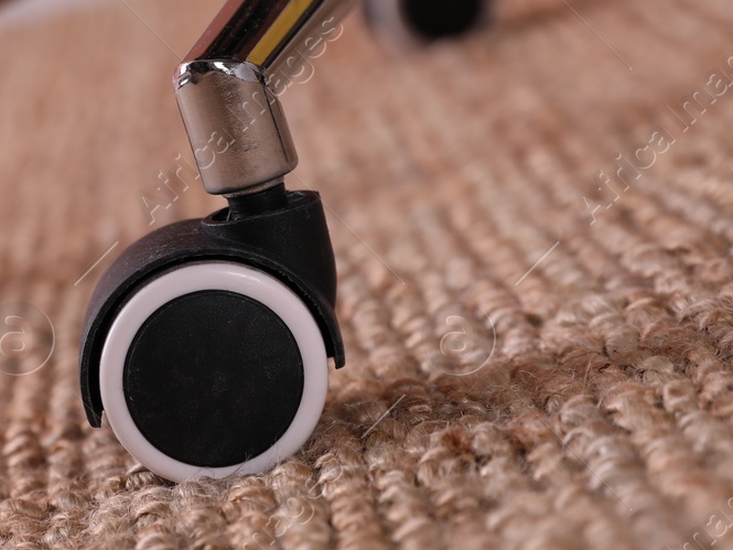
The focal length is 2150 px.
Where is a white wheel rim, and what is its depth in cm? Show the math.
Pixel: (191, 286)
Edge pixels: (99, 383), (323, 341)
Size in the image = sqrt((323 - 99)**2 + (383 - 341)**2) = 228 px
Real size ~ 4.7 cm
Distance from the camera = focal length * real size / size in the image = 2150 * 4.7 / 228 = 44.3 cm
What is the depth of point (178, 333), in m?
0.45
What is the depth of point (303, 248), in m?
0.45
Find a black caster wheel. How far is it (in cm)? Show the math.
Pixel: (217, 336)
Edge pixels: (137, 456), (313, 192)
Size in the image = sqrt((313 - 137)**2 + (456 - 192)**2) = 317 px
Real size ~ 6.6 cm
Distance from the camera = focal length * real size / size in the image = 2150 * 6.6 / 317 = 44.8 cm
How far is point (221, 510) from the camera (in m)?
0.44
